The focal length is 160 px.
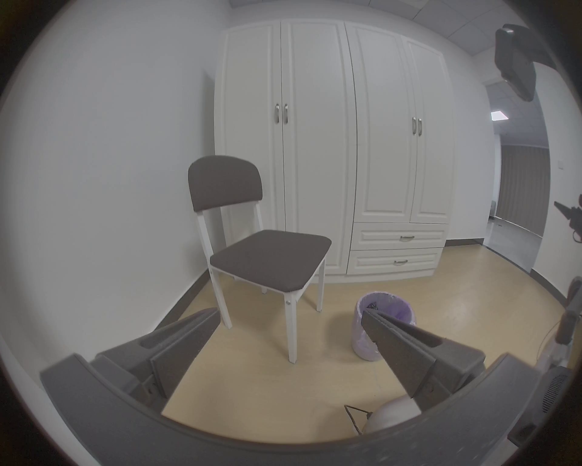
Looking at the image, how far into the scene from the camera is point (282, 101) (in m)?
0.682

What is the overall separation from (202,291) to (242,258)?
710 millimetres

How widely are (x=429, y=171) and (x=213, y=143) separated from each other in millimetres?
1549

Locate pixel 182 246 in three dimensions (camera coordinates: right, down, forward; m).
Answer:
(-0.656, 0.077, 0.830)

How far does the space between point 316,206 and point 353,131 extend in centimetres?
46.6

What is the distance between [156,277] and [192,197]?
1.668 ft

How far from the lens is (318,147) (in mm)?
761

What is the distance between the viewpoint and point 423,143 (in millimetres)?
688

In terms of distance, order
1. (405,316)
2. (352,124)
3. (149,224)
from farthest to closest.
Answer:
(352,124), (149,224), (405,316)

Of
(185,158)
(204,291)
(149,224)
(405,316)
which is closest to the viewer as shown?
(405,316)

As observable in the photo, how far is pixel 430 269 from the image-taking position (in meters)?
0.973

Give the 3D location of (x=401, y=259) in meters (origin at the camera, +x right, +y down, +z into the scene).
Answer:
(0.772, 0.178, 0.951)

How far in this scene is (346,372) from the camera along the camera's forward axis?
0.476 m

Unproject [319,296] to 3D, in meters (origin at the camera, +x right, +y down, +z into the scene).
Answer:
(0.149, 0.330, 0.787)

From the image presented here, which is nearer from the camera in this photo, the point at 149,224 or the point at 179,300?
the point at 149,224

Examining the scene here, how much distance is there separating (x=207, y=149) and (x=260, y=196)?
682 mm

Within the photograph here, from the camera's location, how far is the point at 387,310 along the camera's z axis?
57.9 cm

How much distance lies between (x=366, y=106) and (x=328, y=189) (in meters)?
0.523

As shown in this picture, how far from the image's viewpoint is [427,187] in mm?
777

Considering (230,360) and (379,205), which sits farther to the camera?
(379,205)

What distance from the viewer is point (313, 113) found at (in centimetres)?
69.8

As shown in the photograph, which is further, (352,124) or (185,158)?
(185,158)

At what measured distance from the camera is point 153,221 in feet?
2.036
